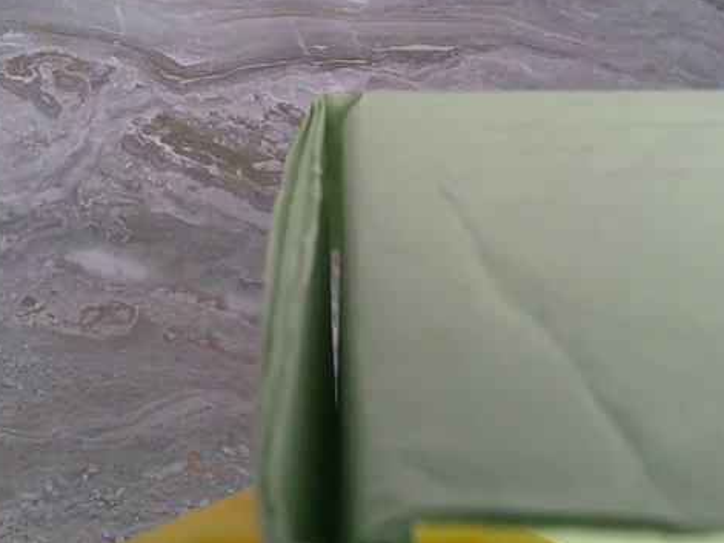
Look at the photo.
Query: What offset, measured in the gripper's frame, separates the fingertips from the green sheet located at <577, 271>?
1) left 25 mm, down 45 mm, back 11 mm
2) right 25 mm, down 45 mm, back 11 mm
3) right 25 mm, up 45 mm, back 11 mm
4) left 25 mm, up 45 mm, back 11 mm
Result: 3) right 25 mm, up 45 mm, back 11 mm
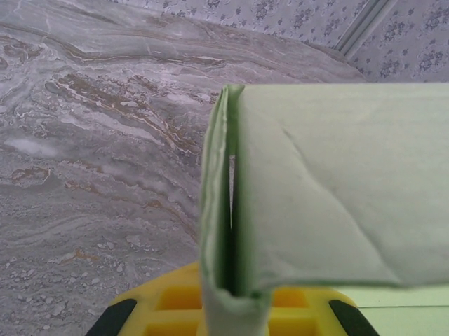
Query: What offset, measured in the gripper's frame, separates the fingertips from the green sheet located at <340, 197>?
1) left 23 mm, up 41 mm, back 19 mm
2) right 23 mm, down 41 mm, back 19 mm
3) right 23 mm, up 41 mm, back 19 mm
4) left 23 mm, down 41 mm, back 19 mm
Result: 3) right 23 mm, up 41 mm, back 19 mm
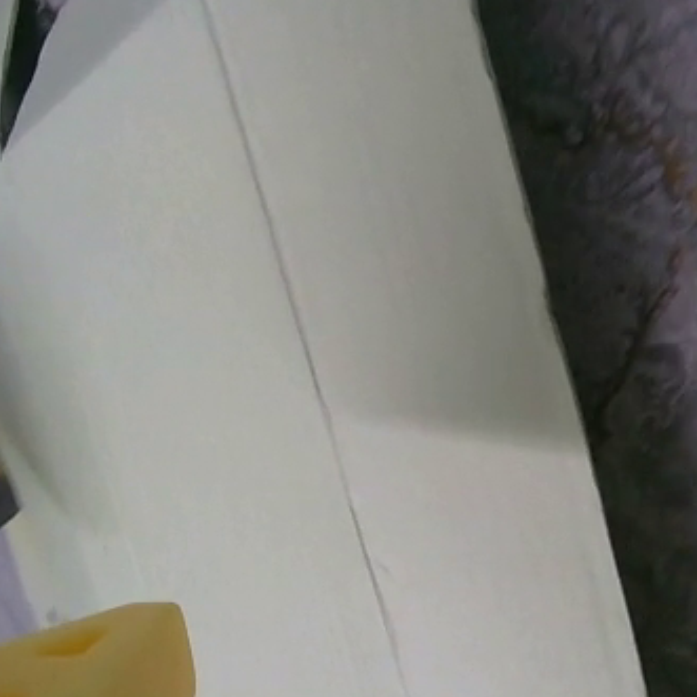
Query: What offset, measured in the gripper's frame, separates the fingertips from the paper box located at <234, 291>?
1) left 45 mm, up 7 mm, forward 81 mm
2) right 45 mm, up 7 mm, forward 81 mm
Result: 1) left 45 mm, up 7 mm, forward 81 mm
